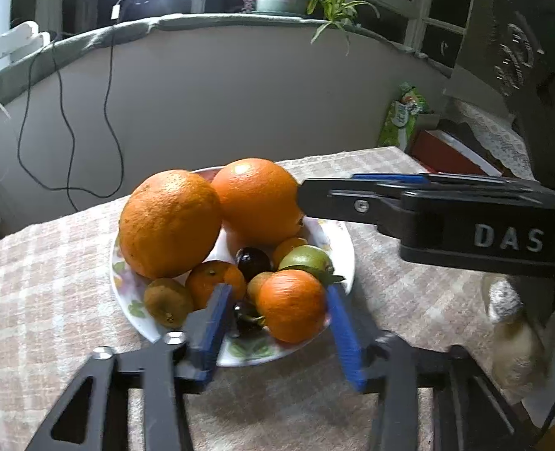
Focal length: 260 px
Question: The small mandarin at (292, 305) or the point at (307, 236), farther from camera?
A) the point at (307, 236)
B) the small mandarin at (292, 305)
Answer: A

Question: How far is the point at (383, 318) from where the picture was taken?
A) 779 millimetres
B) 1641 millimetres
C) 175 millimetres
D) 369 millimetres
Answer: C

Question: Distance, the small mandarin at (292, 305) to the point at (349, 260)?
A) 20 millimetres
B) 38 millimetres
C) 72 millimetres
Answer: C

